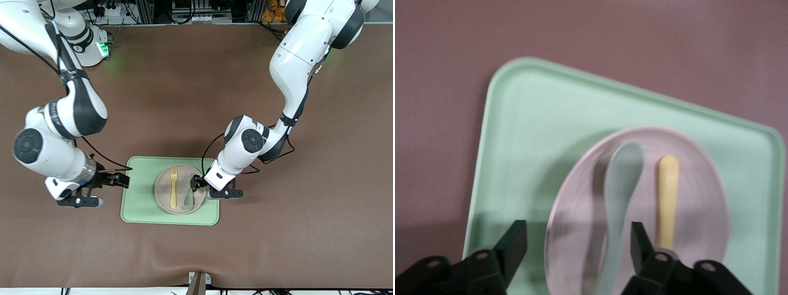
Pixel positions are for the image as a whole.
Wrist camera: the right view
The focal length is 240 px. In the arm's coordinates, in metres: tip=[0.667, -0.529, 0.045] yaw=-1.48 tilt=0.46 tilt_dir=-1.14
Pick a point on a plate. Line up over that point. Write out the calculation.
Plate: pixel (702, 203)
Spot straight below the gripper: (565, 230)
Error right in the image ≈ 0.153 m
Error up in the image ≈ 0.008 m
Image right, in the arm's axes = (cos(yaw), sin(yaw)) = (cos(-1.48), sin(-1.48)) = (0.091, -0.996)
Image up, in the arm's axes = (-sin(yaw), cos(yaw)) = (0.996, 0.091)
Move = error right × image right + error up × image up = 0.153 × (0.091, -0.996) + 0.008 × (0.996, 0.091) = (0.022, -0.152) m
Target = tip + move = (0.667, -0.529) + (0.022, -0.152) = (0.689, -0.681) m
Length of the move = √(0.022² + (-0.152)²) = 0.154 m
Already lined up (within 0.02 m)? 0.154 ≥ 0.02, so no
